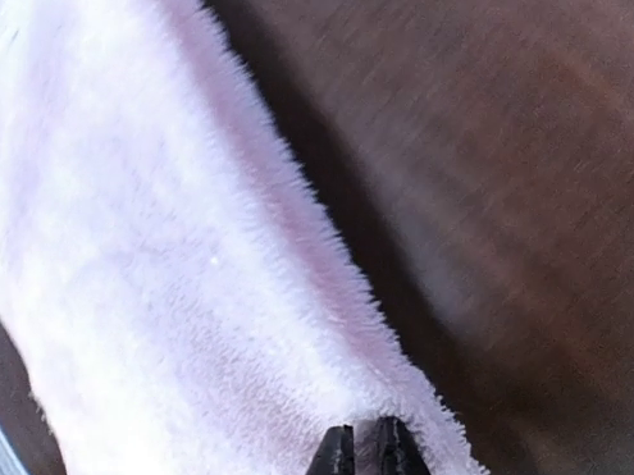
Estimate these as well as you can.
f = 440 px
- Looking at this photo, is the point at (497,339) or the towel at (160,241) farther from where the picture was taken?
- The towel at (160,241).
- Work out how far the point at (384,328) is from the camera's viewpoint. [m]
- Approx. 0.100 metres.
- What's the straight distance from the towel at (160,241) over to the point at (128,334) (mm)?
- Approx. 39 millimetres.
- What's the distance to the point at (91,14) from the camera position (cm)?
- Approx. 13.9 centimetres.
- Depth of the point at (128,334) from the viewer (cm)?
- Approx. 13.8 centimetres.
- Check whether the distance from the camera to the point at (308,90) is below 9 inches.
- Yep.
